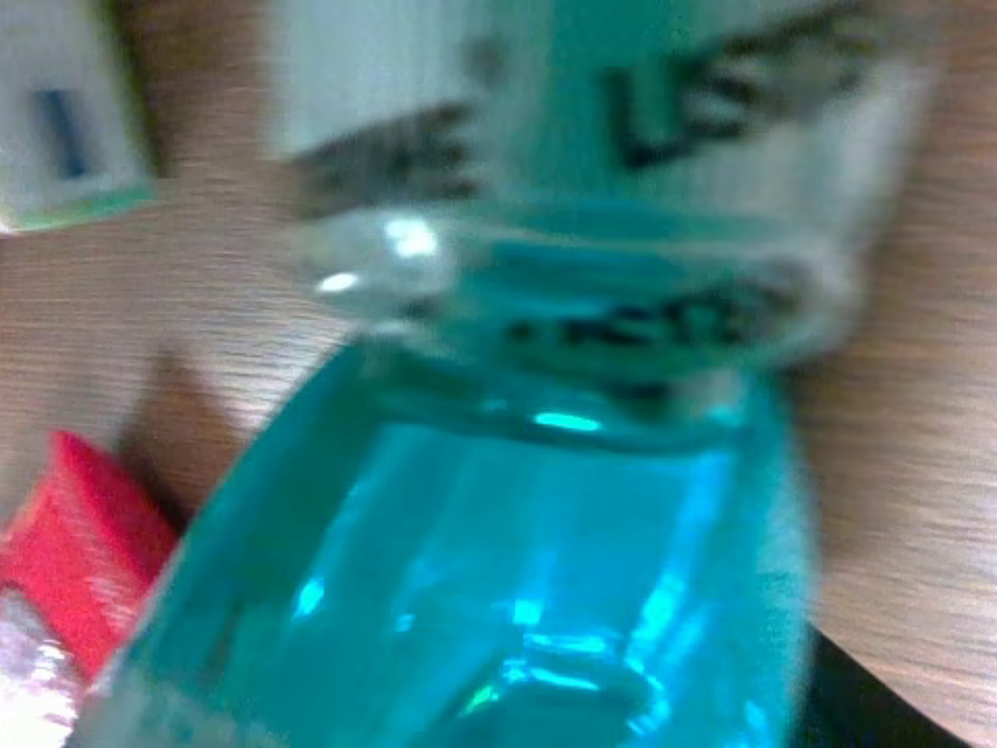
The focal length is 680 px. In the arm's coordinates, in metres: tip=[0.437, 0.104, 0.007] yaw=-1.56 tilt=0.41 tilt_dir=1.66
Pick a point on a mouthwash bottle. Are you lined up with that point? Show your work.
Mouthwash bottle: at (665, 277)
Spot straight below the gripper: (586, 555)
Gap right in the picture ≈ 0.012 m
Gap up in the picture ≈ 0.050 m
Picture right, in the arm's axes = (cos(yaw), sin(yaw)) = (cos(-1.56), sin(-1.56)) = (0.011, -1.000)
Picture up, in the arm's axes = (-sin(yaw), cos(yaw)) = (1.000, 0.011)
Move = gap right × picture right + gap up × picture up = 0.012 × (0.011, -1.000) + 0.050 × (1.000, 0.011) = (0.050, -0.011) m
Goal = tip + move = (0.437, 0.104) + (0.050, -0.011) = (0.487, 0.093) m
Distance to move = √(0.050² + (-0.011)²) = 0.051 m
Lined up (within 0.02 m)? 0.051 ≥ 0.02, so no
